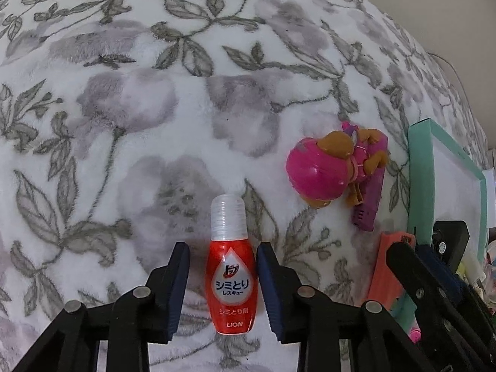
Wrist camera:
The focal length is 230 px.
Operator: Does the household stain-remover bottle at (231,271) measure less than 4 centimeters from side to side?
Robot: yes
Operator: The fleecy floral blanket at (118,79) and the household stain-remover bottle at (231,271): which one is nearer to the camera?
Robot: household stain-remover bottle
